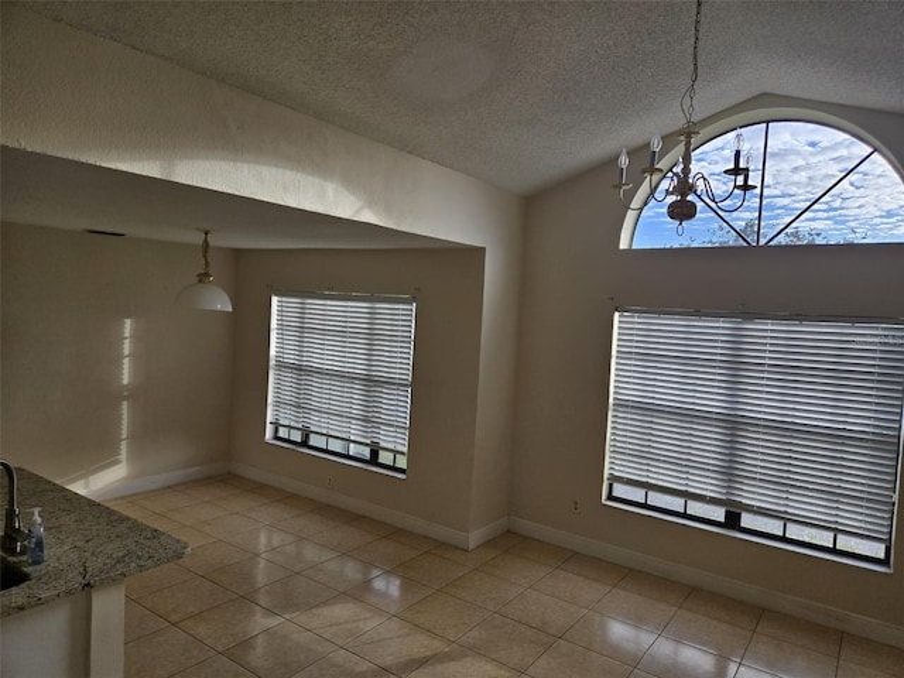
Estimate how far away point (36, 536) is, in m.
2.006
